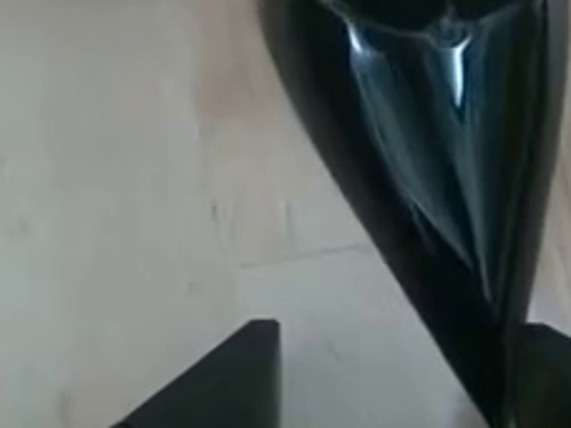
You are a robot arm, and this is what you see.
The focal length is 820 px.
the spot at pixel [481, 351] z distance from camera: 109 mm.
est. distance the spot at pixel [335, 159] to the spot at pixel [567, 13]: 43 mm.
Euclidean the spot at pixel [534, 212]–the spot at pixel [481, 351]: 20 mm.
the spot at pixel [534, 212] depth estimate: 112 mm.
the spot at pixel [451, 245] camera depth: 107 mm.
